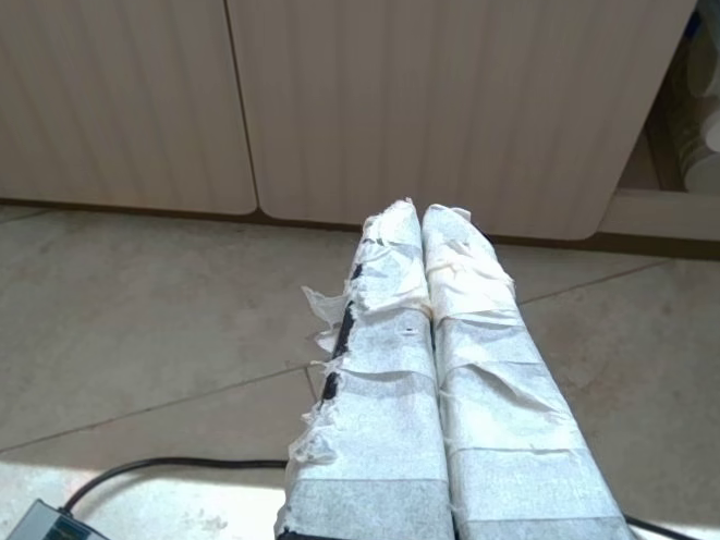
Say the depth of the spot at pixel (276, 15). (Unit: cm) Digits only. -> 67.7
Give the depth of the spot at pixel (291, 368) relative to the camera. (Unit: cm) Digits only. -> 84.9
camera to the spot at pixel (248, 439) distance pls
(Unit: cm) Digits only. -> 79.3
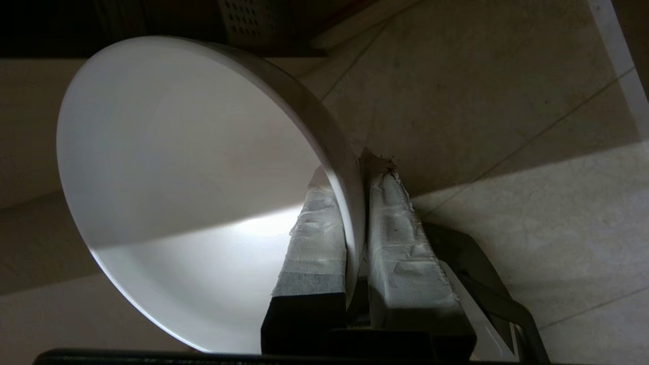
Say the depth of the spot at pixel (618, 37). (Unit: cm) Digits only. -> 49.4
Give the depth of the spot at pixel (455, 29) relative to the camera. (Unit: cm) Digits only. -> 58.1
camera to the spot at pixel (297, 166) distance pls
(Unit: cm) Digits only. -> 14.7
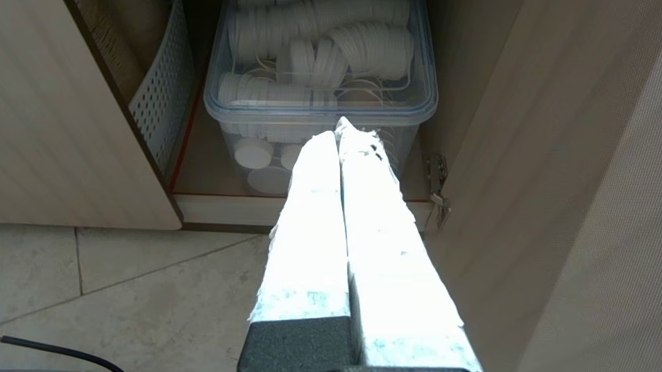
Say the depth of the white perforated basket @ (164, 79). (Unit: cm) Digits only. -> 69.2
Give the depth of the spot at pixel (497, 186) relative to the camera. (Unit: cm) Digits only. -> 47.4
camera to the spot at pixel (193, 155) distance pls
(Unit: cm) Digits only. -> 80.2
